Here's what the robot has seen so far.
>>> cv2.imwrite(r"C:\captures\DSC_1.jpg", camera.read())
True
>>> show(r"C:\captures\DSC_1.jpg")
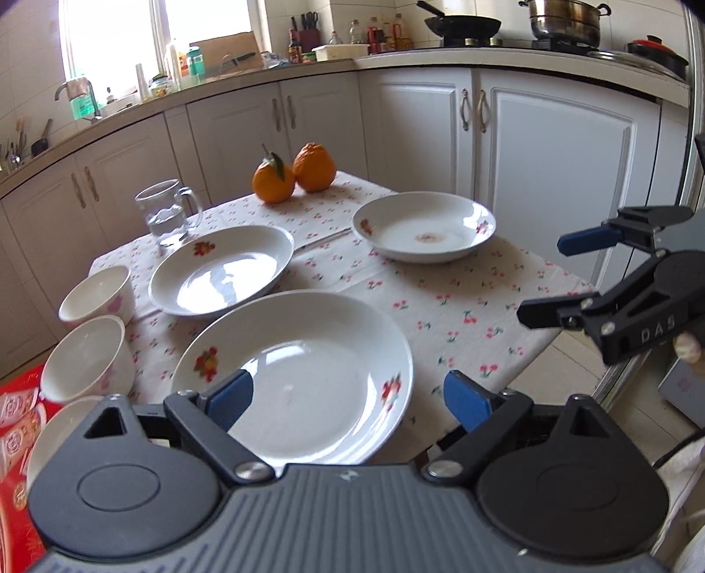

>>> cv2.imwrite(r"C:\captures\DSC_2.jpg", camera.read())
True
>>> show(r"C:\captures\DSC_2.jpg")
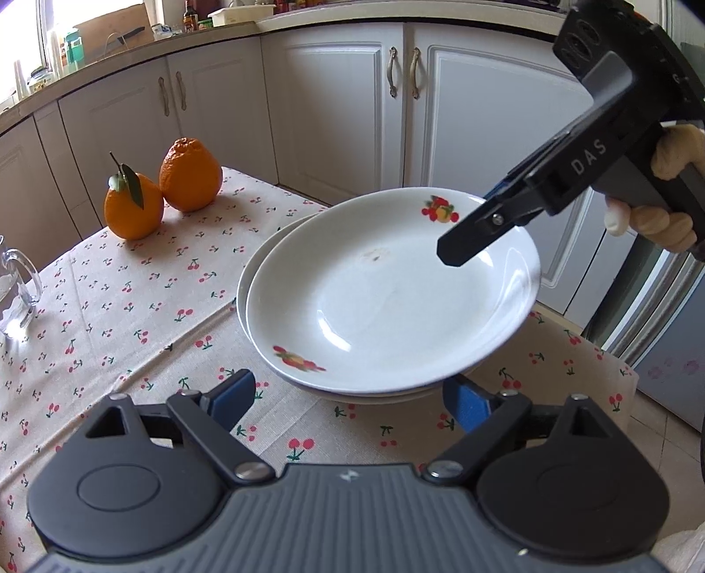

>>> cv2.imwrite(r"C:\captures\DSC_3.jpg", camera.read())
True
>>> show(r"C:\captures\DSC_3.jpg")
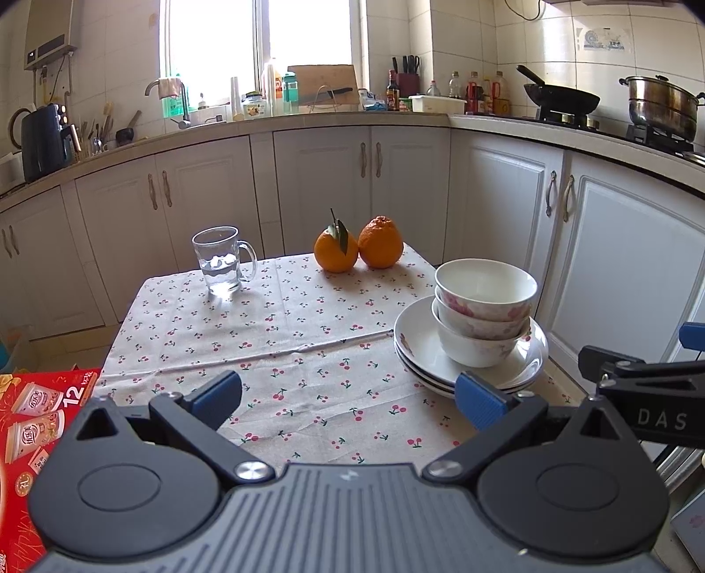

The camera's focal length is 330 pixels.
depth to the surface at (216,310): 51.3 centimeters
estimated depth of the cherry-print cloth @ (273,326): 47.7 centimeters
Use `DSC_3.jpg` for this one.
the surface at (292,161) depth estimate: 115.6 centimeters
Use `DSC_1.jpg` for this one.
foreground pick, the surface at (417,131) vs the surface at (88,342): the surface at (88,342)
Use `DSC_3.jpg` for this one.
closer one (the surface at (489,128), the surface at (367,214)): the surface at (489,128)
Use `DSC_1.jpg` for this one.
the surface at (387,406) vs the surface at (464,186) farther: the surface at (464,186)
